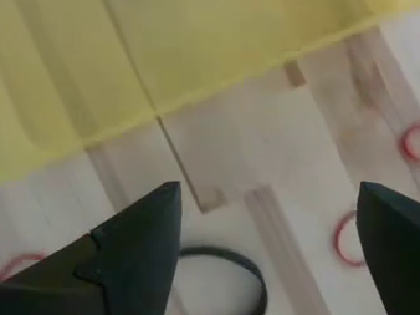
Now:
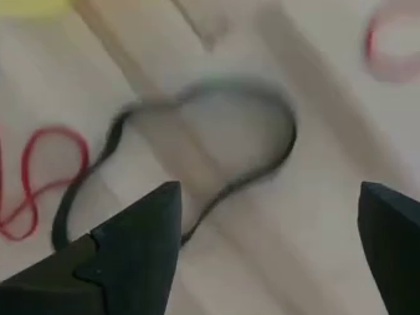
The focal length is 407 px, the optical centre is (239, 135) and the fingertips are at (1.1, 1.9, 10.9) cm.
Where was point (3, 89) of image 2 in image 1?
out of view
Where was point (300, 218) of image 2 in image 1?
out of view
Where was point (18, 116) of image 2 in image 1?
[2, 238]
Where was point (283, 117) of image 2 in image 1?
[255, 279]
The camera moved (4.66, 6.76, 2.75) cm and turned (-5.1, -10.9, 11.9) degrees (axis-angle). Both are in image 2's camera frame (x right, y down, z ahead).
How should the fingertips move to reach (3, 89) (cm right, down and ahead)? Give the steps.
In image 1: out of view, so can't triangulate
Depth ≈ 21.9 cm
Right of the camera ≈ -12.9 cm
Down from the camera ≈ -2.5 cm
Offset = (right, down, depth) - fingertips = (-12.9, -2.5, 21.9) - (1.1, 1.9, 10.9) = (-14.0, -4.4, 11.0) cm
Between the fingers? no
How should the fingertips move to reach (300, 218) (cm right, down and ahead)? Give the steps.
In image 1: out of view, so can't triangulate
Depth ≈ 21.3 cm
Right of the camera = (x - centre x) * depth / focal length = (300 - 239) * 21.3 / 407 = 3.2 cm
Down from the camera = (y - centre y) * depth / focal length = (218 - 135) * 21.3 / 407 = 4.3 cm
Offset = (right, down, depth) - fingertips = (3.2, 4.3, 21.3) - (1.1, 1.9, 10.9) = (2.1, 2.4, 10.4) cm
Between the fingers? no
